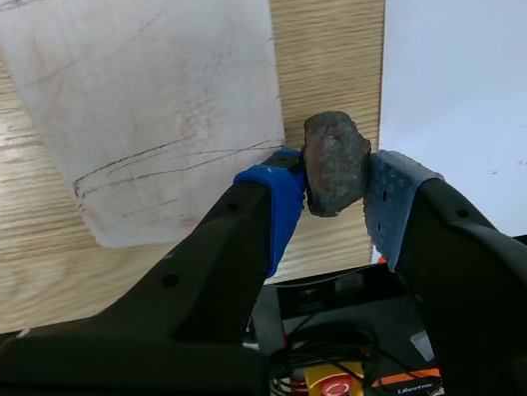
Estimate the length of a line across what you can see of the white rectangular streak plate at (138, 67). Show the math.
Real size ≈ 6.3 cm
Edges: (16, 85), (274, 56)
Apparent size = sqrt((274 - 16)^2 + (85 - 56)^2) = 260 px
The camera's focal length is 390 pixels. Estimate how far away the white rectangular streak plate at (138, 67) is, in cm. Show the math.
Depth = focal length * real size / apparent size = 390 * 6.3 / 260 = 9.4 cm
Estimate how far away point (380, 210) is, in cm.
13.5
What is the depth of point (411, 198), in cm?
11.6
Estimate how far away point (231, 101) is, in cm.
10.5
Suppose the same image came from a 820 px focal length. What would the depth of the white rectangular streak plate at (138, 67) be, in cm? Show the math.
Depth = focal length * real size / apparent size = 820 * 6.3 / 260 = 19.9 cm
